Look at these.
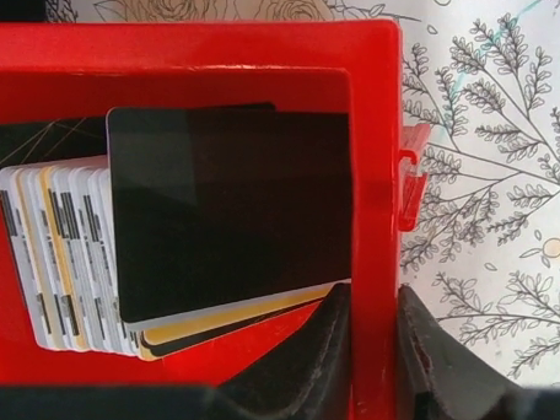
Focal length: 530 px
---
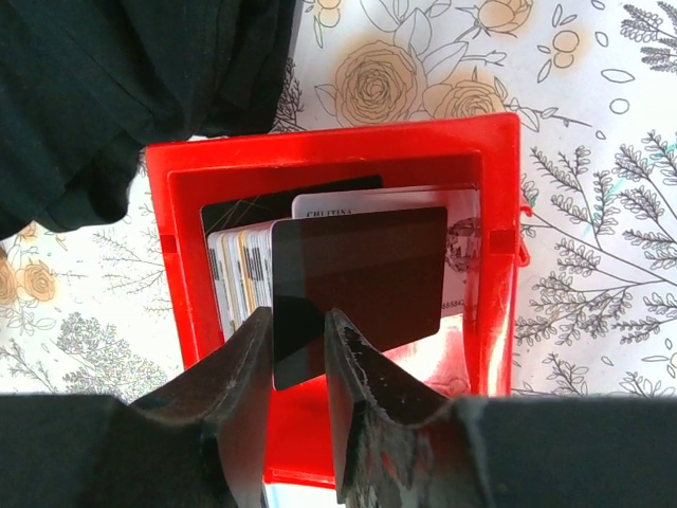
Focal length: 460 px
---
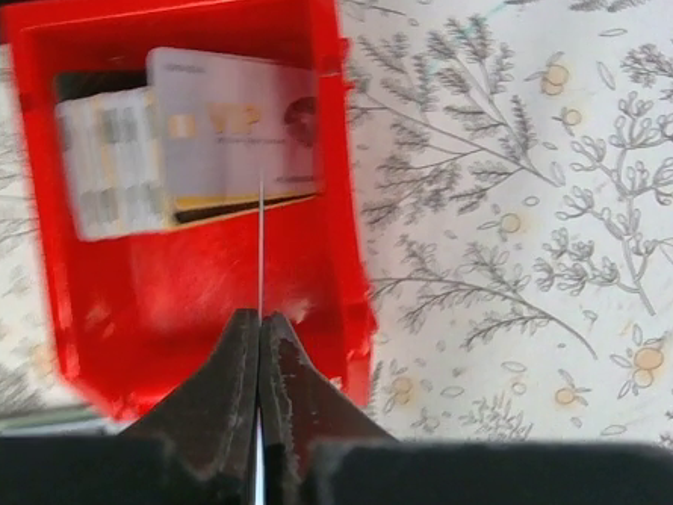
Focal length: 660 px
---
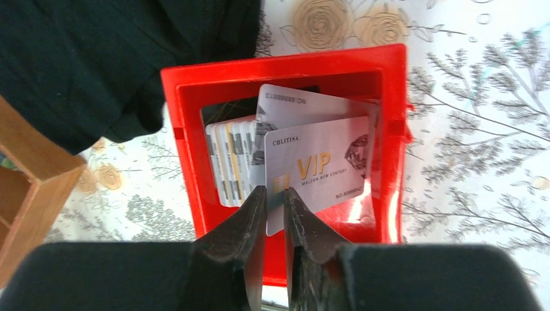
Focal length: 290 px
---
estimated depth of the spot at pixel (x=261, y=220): 4.2 in.
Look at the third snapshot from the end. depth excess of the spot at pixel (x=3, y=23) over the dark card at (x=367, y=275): 1.5 in.
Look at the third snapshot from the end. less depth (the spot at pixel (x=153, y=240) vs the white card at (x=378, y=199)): The white card at (x=378, y=199).
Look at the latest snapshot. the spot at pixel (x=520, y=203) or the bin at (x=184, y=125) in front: The bin at (x=184, y=125).
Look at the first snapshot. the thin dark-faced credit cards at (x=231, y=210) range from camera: 5.6 in.
